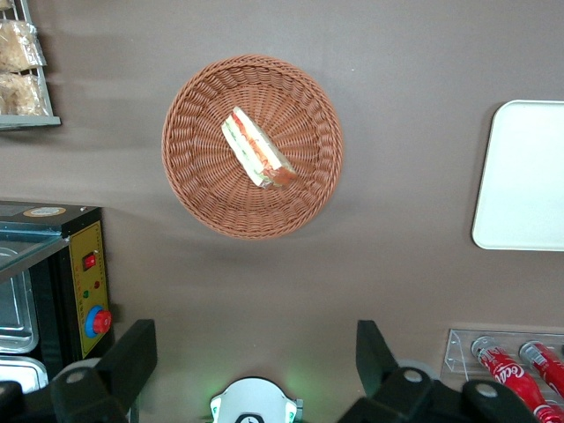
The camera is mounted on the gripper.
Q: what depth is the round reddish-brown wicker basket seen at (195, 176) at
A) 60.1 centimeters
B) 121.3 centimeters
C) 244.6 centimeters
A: A
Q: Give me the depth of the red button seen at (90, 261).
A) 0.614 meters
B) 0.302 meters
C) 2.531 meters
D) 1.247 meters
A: A
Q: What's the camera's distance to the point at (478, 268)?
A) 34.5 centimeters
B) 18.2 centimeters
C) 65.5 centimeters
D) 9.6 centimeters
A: C
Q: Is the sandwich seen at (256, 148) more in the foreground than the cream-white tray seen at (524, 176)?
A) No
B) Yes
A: B
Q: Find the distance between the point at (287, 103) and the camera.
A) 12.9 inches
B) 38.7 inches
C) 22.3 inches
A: C
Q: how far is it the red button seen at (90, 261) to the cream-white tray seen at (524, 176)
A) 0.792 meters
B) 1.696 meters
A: A
